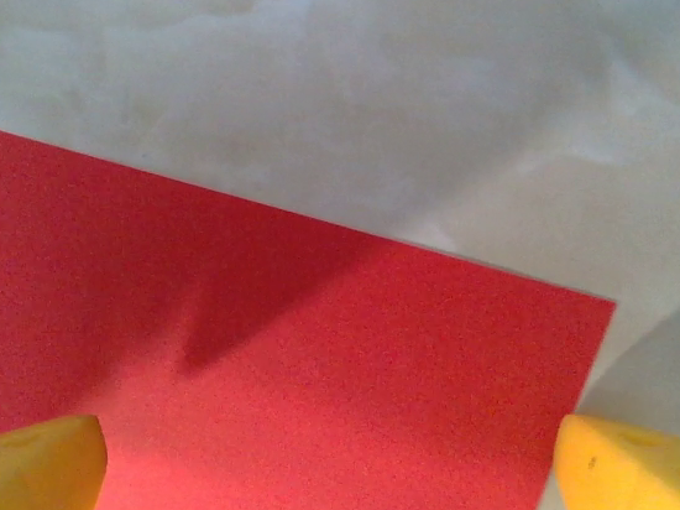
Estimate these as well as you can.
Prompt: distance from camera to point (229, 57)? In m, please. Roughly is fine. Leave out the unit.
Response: 0.09

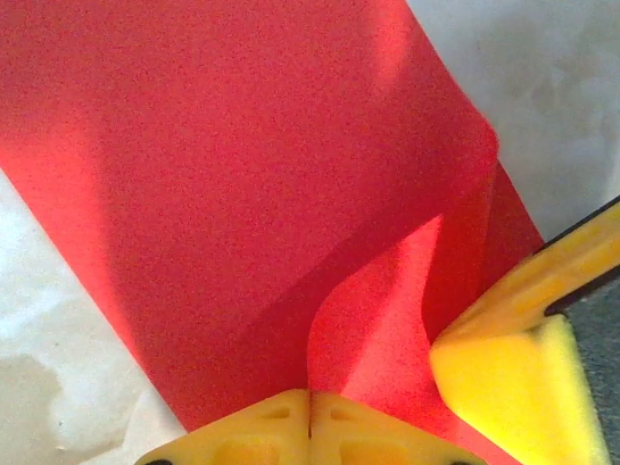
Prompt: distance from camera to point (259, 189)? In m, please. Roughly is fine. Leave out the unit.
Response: 0.10

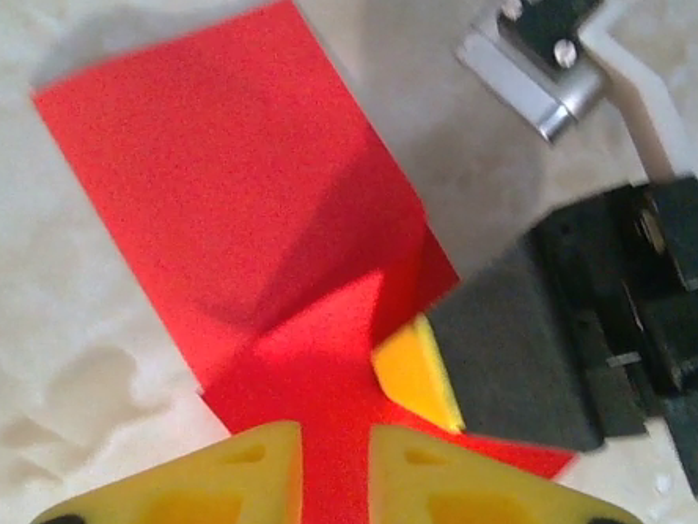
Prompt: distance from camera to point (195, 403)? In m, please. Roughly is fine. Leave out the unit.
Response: 0.19

